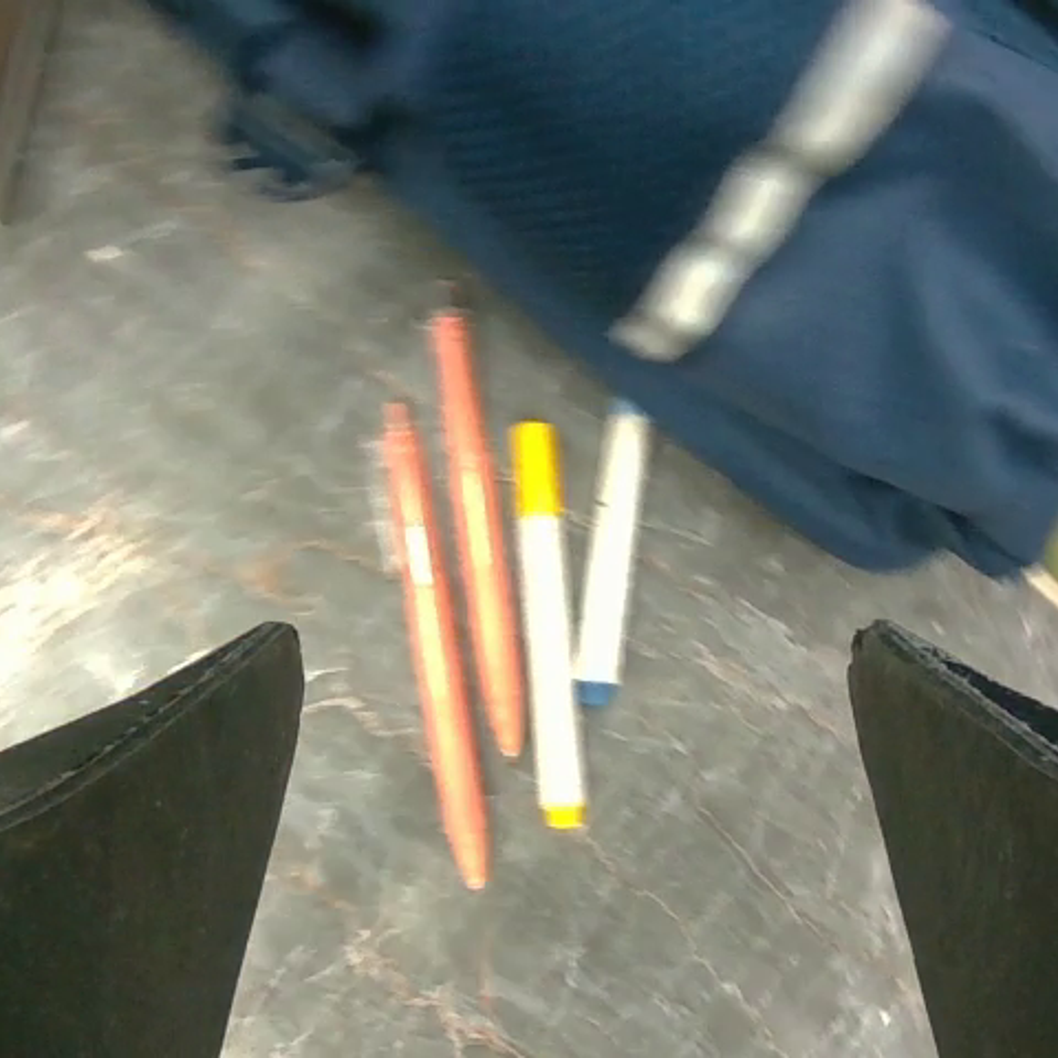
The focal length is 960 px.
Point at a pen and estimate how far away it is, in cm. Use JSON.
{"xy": [424, 578], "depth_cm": 28.5}
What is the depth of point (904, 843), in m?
0.12
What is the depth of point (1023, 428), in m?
0.21
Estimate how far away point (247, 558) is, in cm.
27.6
